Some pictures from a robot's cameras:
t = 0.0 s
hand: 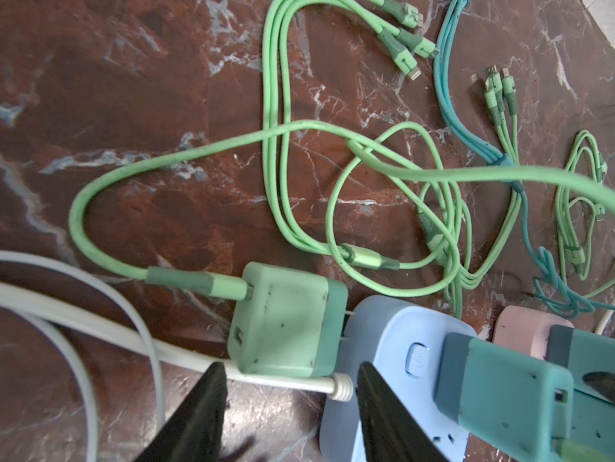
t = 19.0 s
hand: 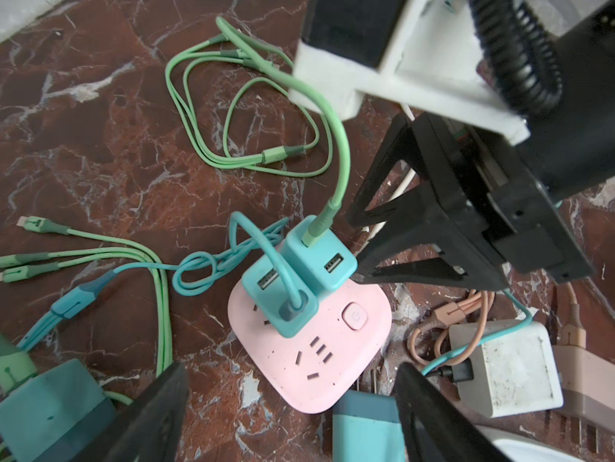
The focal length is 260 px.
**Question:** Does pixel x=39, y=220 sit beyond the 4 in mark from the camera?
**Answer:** yep

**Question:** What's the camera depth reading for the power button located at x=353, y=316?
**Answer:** approx. 7.2 in

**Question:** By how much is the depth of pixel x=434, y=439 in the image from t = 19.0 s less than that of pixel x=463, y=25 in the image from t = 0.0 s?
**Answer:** 5.5 in

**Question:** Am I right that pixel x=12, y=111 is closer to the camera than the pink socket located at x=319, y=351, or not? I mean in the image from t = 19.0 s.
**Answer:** nope

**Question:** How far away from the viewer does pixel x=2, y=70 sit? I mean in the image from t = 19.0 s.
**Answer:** approx. 9.0 in

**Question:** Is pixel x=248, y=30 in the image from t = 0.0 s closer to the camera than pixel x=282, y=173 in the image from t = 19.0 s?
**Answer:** yep

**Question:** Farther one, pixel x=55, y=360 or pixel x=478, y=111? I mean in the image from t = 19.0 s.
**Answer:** pixel x=55, y=360

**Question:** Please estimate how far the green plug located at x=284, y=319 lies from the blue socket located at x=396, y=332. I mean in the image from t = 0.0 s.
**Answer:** approx. 2.5 in

